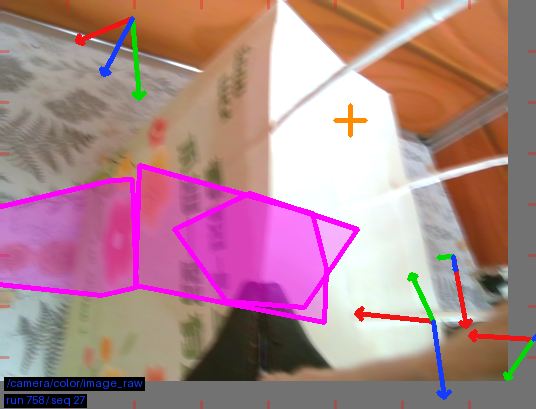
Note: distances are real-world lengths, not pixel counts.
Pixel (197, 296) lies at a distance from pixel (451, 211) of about 79.0 cm.
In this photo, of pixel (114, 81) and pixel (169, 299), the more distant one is pixel (114, 81).
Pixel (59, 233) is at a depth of 33.9 cm.
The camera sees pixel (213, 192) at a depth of 14.3 cm.
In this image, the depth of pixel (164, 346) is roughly 15.6 cm.
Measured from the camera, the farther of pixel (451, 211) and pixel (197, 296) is pixel (451, 211).
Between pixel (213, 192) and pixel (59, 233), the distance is 28.0 cm.
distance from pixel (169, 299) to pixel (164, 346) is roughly 2.3 cm
